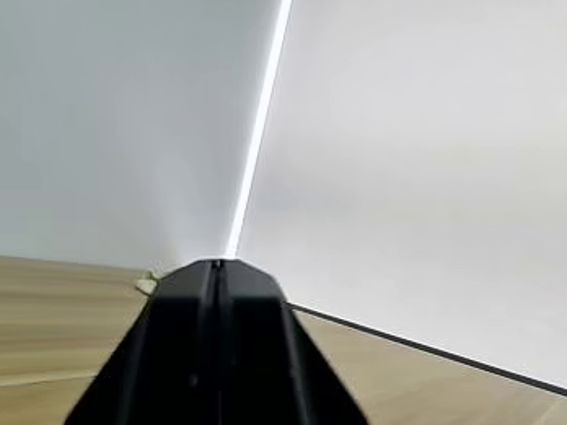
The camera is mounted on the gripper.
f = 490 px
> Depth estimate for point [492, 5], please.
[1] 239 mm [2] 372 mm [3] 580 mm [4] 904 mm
4
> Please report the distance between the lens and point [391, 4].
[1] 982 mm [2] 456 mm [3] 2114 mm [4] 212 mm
1
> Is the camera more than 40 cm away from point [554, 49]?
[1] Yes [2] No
1
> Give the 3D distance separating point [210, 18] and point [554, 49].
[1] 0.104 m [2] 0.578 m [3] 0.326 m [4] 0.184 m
2
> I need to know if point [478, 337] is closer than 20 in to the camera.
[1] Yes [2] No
2
